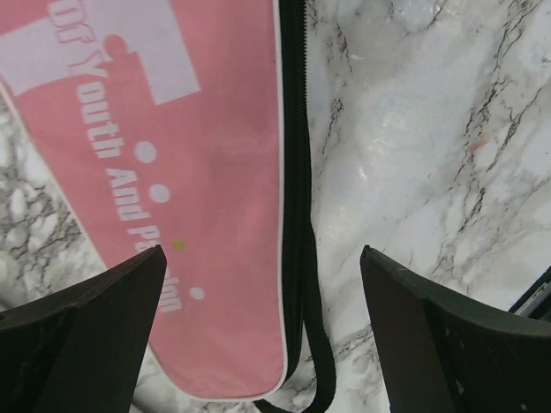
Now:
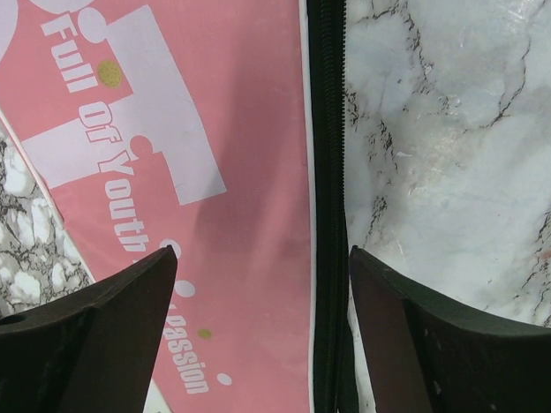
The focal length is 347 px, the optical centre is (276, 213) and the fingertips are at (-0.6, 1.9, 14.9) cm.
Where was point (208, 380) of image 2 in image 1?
[181, 296]
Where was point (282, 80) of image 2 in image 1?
out of view
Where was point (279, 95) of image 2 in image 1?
out of view
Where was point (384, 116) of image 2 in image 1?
[340, 20]
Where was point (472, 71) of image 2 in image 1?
out of view
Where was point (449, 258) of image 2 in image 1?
[396, 155]
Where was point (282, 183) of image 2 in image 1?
[253, 80]
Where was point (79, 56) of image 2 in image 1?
out of view
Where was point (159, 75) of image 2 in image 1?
out of view
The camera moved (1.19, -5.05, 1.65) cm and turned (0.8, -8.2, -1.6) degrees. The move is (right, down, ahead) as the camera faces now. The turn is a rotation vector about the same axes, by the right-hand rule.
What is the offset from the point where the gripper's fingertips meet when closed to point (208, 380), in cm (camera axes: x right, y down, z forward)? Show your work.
Match in image 1: (181, 296)
Lens distortion: small
With the camera's turn undone = (181, 296) rotated by (-0.8, 8.2, 1.6) degrees = (230, 297)
Parallax in y = 297 - 380 = -83 px
Pixels from centre = 297 - 213 = 84 px
Depth = (focal length * move down - pixels from centre * move ahead) / parallax = (347 * (-5.05) - 84 * 1.65) / (-83) = (-1752.35 - 138.6) / (-83) = -1890.95 / (-83) = 22.8 cm
Right of the camera = (x - centre x) * depth / focal length = (208 - 276) * 22.8 / 347 = -4.5 cm
Down from the camera = (y - centre y) * depth / focal length = (380 - 213) * 22.8 / 347 = 11.0 cm
From the fingertips = (right, down, depth) - fingertips = (-4.5, 11.0, 22.8) - (-0.6, 1.9, 14.9) = (-3.9, 9.1, 7.9) cm
Between the fingers? no
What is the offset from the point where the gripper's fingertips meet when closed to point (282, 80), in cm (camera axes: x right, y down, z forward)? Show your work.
Match in image 1: out of view, so can't triangulate
Estimated depth: about 13.9 cm
Right of the camera = (x - centre x) * depth / focal length = (282 - 276) * 13.9 / 347 = 0.2 cm
Down from the camera = (y - centre y) * depth / focal length = (80 - 213) * 13.9 / 347 = -5.3 cm
From the fingertips = (right, down, depth) - fingertips = (0.2, -5.3, 13.9) - (-0.6, 1.9, 14.9) = (0.8, -7.2, -1.0) cm
Between the fingers? no
